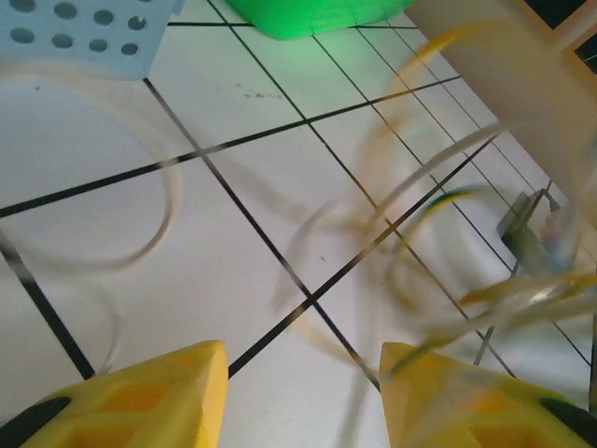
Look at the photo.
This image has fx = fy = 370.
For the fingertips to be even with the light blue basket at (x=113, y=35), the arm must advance 12.3 cm.
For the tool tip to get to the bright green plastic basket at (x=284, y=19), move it 1.2 cm left, 9.0 cm up and 26.0 cm forward.
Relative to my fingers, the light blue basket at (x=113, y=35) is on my left.
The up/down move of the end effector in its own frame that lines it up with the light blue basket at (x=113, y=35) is 7.6 cm up.
